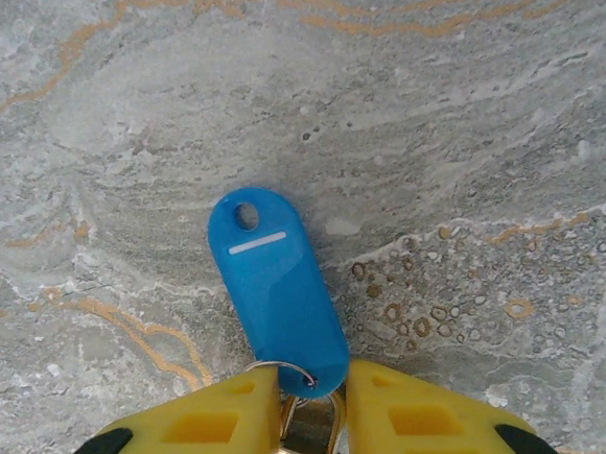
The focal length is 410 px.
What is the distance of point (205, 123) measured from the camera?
8.8 centimetres

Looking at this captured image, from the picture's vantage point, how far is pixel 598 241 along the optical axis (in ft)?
0.272

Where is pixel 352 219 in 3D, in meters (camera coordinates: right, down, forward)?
(0.011, -0.002, 0.088)

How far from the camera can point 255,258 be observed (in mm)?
87

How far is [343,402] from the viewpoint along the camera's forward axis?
0.093 metres

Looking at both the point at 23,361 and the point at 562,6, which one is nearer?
the point at 562,6

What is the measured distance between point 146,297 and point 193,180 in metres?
0.031

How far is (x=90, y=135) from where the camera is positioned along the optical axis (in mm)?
91

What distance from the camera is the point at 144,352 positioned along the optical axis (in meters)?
0.099

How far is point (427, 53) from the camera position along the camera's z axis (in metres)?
0.080

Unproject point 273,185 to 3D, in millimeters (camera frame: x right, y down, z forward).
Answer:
(-6, -9, 89)

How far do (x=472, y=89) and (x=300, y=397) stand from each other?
7.4cm

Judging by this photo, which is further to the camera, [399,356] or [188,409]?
[399,356]

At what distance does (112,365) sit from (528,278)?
10.0cm

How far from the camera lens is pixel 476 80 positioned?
0.080m

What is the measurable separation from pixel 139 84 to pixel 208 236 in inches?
1.42

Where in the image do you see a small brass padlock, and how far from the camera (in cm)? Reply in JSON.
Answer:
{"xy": [309, 437], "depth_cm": 9.8}
